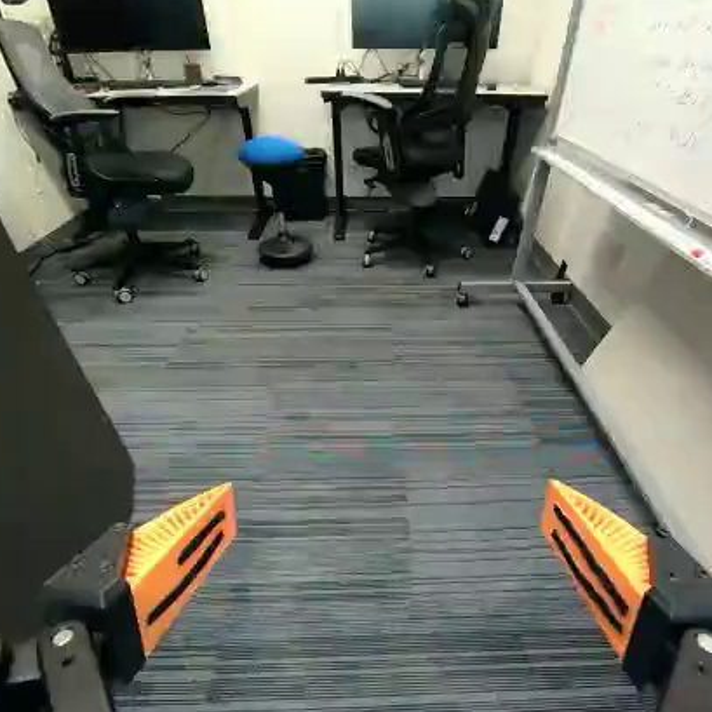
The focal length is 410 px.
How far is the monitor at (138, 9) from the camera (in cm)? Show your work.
Actual size: about 80.3 cm
Opposite edges: (52, 11), (203, 8)
Size in the image = sqrt((203 - 52)^2 + (11 - 8)^2) = 151 px
Distance = focal length * actual size / size in the image = 410 * 80.3 / 151 = 218.0 cm
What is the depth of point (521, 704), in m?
0.814
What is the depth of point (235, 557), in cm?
103.5
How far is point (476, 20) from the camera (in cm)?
164.5
